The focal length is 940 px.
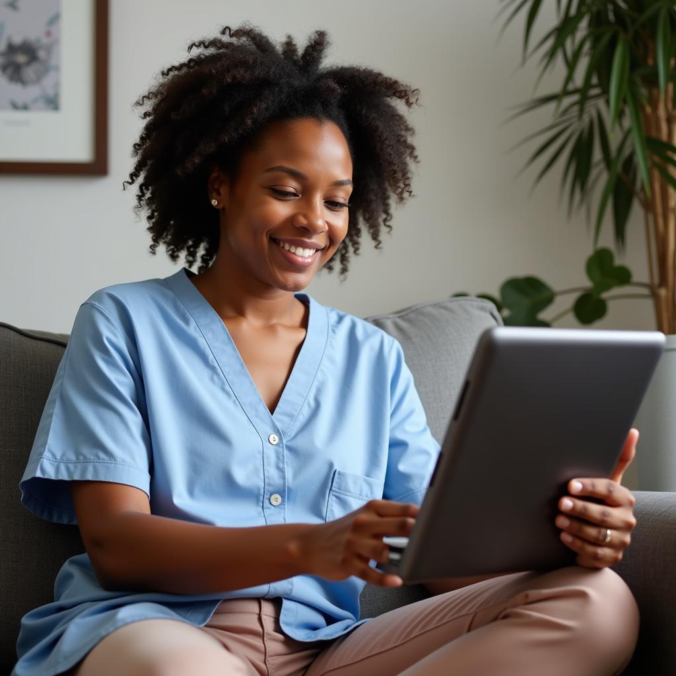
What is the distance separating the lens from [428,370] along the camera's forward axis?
153 cm

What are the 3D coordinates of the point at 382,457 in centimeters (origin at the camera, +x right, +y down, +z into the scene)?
(6, 17, 130)

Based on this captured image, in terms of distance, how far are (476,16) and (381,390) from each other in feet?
4.17

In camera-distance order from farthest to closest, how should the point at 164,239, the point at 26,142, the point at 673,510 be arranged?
the point at 26,142
the point at 164,239
the point at 673,510

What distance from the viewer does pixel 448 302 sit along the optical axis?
66.1 inches

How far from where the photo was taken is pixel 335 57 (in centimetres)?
221

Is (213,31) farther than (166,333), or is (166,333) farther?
(213,31)

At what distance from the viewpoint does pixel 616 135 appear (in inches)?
91.0

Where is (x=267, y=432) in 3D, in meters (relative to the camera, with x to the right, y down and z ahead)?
(-0.09, 0.12, 1.20)

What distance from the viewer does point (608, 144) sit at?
7.06ft

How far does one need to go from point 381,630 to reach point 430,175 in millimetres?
1367

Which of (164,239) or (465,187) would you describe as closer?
(164,239)

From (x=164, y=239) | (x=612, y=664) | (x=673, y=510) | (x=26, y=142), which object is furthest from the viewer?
(x=26, y=142)

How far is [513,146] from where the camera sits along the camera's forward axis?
7.51 feet

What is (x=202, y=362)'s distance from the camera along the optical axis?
1.24 m

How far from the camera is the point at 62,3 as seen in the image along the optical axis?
2131 mm

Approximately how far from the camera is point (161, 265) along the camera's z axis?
216cm

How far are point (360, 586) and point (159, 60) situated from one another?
1418 millimetres

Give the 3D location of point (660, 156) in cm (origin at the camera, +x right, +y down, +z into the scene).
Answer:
(68, -38, 198)

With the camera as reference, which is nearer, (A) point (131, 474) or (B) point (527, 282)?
(A) point (131, 474)

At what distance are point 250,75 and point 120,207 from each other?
0.91 meters

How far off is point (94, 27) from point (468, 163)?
36.5 inches

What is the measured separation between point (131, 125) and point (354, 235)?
2.76ft
